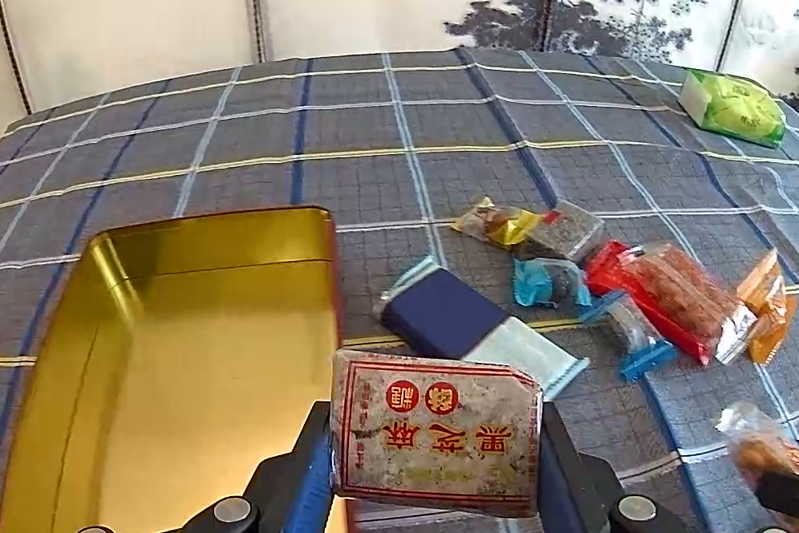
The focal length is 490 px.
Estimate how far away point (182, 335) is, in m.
0.289
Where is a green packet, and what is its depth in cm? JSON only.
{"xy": [732, 109], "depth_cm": 51.6}
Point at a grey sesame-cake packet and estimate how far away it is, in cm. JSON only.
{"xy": [436, 434], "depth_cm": 10.4}
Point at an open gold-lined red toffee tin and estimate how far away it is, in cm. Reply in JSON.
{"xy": [175, 370], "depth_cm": 27.0}
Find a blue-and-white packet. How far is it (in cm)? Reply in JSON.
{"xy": [480, 326], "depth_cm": 29.0}
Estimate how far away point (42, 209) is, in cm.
37.9
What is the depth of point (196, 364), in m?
0.275
